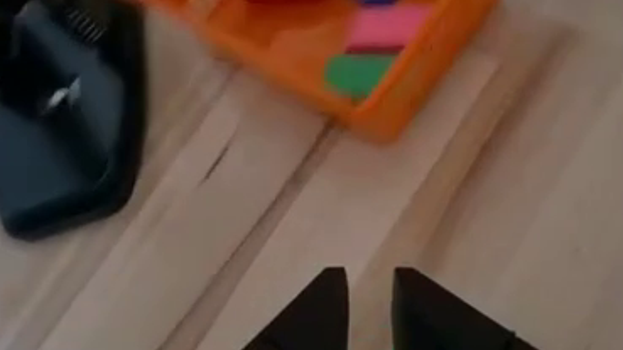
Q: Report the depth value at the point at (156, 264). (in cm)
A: 25.2
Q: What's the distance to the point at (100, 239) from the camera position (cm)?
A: 26.8
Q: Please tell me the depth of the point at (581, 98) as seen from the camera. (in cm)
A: 21.3
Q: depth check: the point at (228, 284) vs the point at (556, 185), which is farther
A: point at (228, 284)
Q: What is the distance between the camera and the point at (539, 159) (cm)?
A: 21.0
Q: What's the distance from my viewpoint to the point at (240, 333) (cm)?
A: 22.6
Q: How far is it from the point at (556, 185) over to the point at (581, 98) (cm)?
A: 3.7
